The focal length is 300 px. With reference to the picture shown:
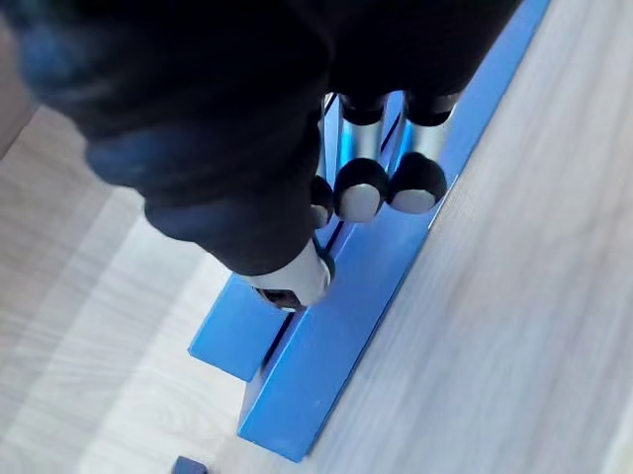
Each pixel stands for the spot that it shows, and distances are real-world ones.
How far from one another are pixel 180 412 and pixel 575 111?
442 mm

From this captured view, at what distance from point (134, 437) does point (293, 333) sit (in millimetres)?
299

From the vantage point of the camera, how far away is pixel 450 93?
9.0 centimetres

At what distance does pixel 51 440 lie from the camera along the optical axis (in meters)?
0.328

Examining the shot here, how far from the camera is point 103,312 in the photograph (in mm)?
319

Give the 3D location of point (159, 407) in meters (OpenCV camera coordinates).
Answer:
(-0.174, 0.188, 0.350)

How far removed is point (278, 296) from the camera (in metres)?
0.113

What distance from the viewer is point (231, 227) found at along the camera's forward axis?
2.91 inches

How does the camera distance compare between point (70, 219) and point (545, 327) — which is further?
point (70, 219)

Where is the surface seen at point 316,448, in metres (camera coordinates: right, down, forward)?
(0.006, 0.134, 0.198)

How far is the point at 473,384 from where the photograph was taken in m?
0.120

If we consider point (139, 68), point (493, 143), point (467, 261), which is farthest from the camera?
point (493, 143)

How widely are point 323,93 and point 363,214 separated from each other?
6.2 cm

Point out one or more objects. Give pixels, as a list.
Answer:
- folder (346,325)

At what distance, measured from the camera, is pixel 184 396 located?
0.355 meters

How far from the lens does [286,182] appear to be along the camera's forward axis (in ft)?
0.233

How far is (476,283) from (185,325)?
307 millimetres
